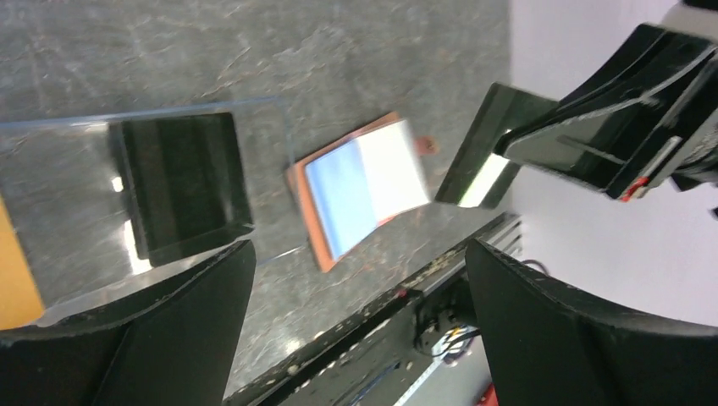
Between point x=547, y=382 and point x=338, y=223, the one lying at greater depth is point x=338, y=223.
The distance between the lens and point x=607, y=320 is 7.2 cm.
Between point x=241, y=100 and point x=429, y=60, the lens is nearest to point x=241, y=100.
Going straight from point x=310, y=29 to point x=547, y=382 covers 30.4 cm.
